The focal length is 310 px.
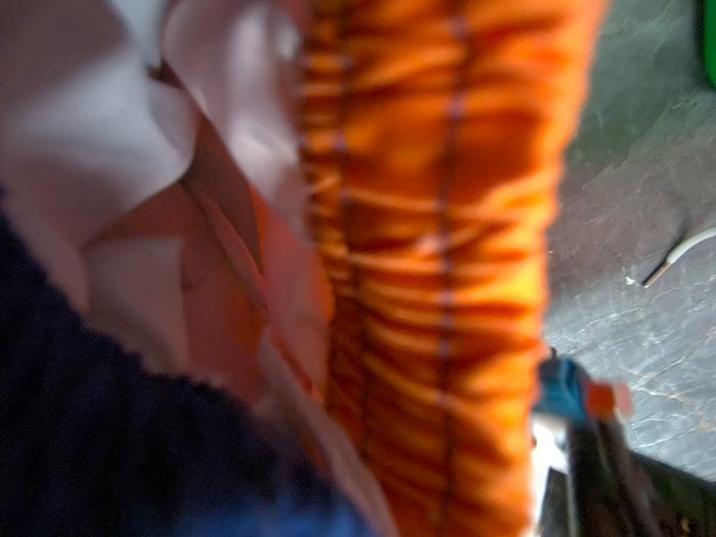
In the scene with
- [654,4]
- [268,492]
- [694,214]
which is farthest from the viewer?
[694,214]

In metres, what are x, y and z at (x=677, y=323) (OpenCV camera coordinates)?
(0.221, 0.036, 0.247)

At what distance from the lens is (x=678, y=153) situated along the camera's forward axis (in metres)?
0.210

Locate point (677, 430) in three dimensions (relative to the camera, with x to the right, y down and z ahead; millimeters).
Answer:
(245, 117, 276)

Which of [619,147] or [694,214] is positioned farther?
[694,214]

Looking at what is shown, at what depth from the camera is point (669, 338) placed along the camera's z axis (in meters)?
0.249

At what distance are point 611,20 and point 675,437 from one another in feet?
0.941

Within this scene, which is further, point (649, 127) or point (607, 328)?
point (607, 328)

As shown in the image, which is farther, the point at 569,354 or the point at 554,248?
the point at 569,354

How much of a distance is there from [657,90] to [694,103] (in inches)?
1.01

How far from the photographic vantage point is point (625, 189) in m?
0.211

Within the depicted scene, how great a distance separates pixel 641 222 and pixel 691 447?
0.628 ft

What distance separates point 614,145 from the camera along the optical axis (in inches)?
7.95

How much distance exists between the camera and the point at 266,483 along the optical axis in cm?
5.5

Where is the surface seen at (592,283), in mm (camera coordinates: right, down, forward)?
(153, 9, 227)

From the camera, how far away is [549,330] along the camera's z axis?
0.231m

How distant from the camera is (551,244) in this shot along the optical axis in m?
0.213

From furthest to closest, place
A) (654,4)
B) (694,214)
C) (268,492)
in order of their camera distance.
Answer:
(694,214)
(654,4)
(268,492)

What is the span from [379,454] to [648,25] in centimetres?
24.6

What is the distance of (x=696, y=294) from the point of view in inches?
9.53

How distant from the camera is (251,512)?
51mm

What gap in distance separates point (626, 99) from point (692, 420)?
239 mm

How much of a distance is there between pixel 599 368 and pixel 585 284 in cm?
6.5
